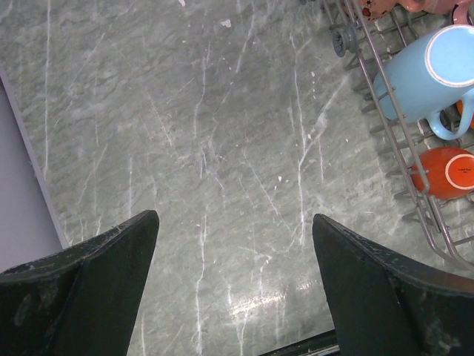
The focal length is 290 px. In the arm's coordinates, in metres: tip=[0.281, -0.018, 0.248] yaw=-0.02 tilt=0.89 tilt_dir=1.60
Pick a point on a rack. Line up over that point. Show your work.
Rack: at (385, 111)
Going straight down, the gripper lands at: (251, 197)
Gap right in the image: about 0.168 m
Gap up in the image: about 0.107 m
Image right, in the arm's axes = (cos(yaw), sin(yaw)) = (cos(-0.02), sin(-0.02)) = (1.000, -0.020)
Image up, in the arm's axes = (-sin(yaw), cos(yaw)) = (0.020, 1.000)
Move = gap right * image right + gap up * image up = 0.168 * (1.000, -0.020) + 0.107 * (0.020, 1.000) = (0.170, 0.104) m
Target = tip + move = (0.281, -0.018) + (0.170, 0.104) = (0.451, 0.086) m
Length of the move = sqrt(0.170^2 + 0.104^2) = 0.199 m
Lined up to begin with (within 0.02 m)? 0.199 >= 0.02, so no
